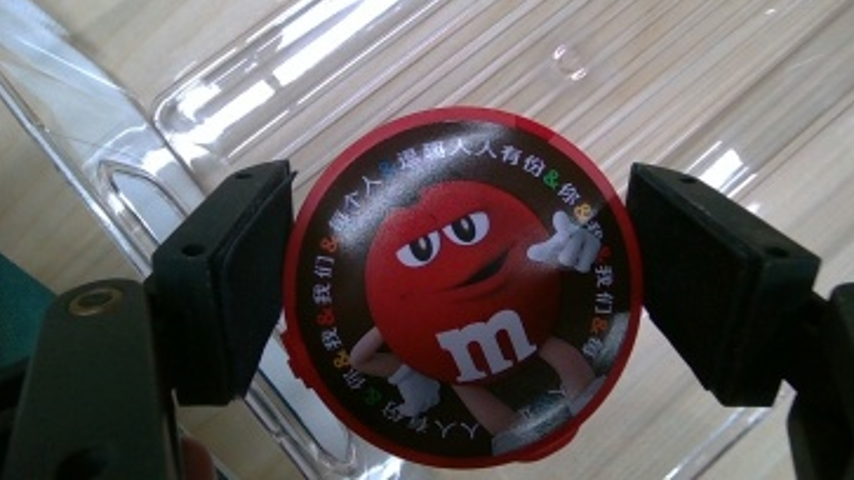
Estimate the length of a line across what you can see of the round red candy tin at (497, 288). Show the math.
True size ≈ 5.3 cm
Edges: (285, 288), (638, 288)
Size in the image = 638 - 285 = 353 px
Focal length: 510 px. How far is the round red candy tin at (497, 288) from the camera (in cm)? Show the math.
Depth = focal length · true size / size in the image = 510 · 5.3 / 353 = 7.7 cm
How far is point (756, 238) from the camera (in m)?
0.070
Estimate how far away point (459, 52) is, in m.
0.181
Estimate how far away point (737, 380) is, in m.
0.071
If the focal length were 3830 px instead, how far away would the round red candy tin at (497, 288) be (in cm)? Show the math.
Depth = focal length · true size / size in the image = 3830 · 5.3 / 353 = 57.5 cm
